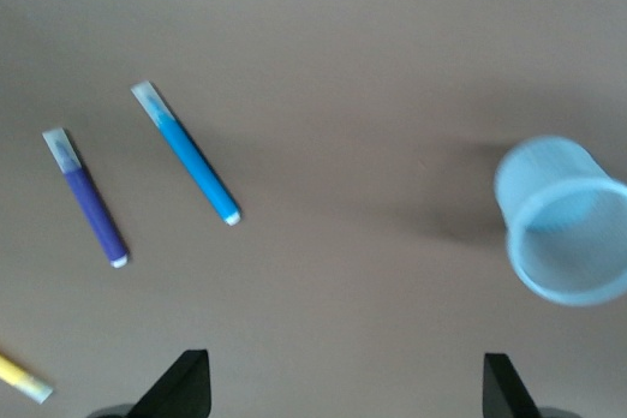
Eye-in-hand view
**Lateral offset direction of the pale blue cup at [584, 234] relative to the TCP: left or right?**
right

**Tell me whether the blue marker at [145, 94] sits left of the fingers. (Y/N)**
Y

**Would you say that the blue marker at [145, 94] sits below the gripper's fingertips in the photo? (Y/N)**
N

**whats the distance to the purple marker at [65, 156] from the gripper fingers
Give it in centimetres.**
~35.9 centimetres

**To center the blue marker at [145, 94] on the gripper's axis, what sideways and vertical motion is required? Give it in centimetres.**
left by 17.7 centimetres / up by 11.6 centimetres

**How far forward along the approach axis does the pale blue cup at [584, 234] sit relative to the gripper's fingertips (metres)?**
~0.204 metres

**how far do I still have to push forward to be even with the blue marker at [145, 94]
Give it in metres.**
~0.224 metres

